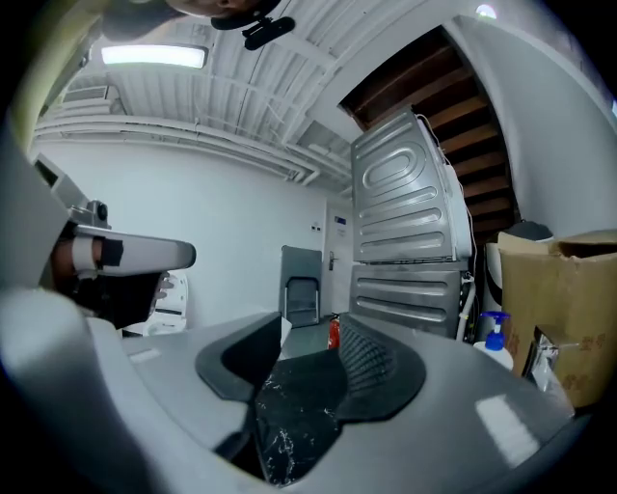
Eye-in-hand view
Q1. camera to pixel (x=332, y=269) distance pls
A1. Around 2.42 m

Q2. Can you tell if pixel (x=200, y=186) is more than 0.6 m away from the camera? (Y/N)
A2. Y

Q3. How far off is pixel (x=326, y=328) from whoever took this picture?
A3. Around 1.84 m

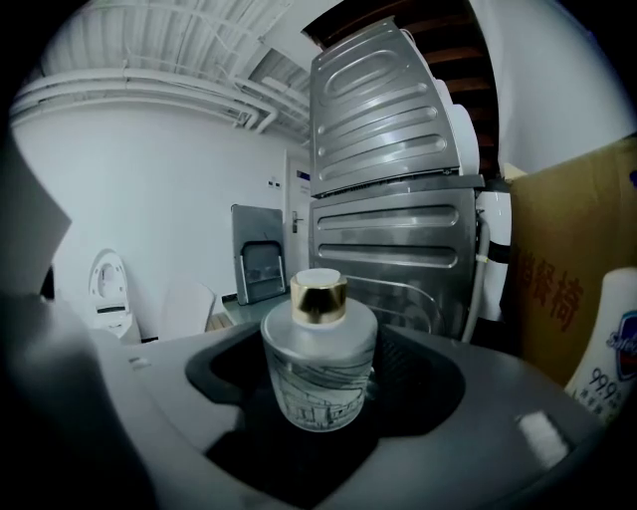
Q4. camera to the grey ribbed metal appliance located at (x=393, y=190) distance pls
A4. Around 0.34 m

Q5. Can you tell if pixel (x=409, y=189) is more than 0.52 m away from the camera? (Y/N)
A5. N

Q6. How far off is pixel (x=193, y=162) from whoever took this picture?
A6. Around 1.14 m

